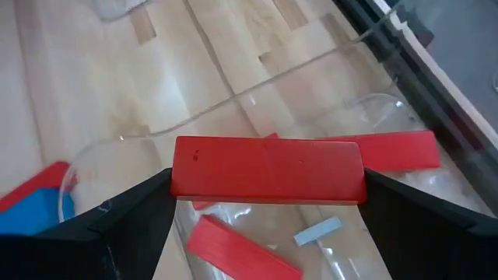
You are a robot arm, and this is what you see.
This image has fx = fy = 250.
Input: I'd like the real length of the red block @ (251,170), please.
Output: That's around 7.2 centimeters.
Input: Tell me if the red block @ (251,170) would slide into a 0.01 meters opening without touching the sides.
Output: nope
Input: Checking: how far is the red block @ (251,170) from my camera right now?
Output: 9.5 centimeters, roughly.
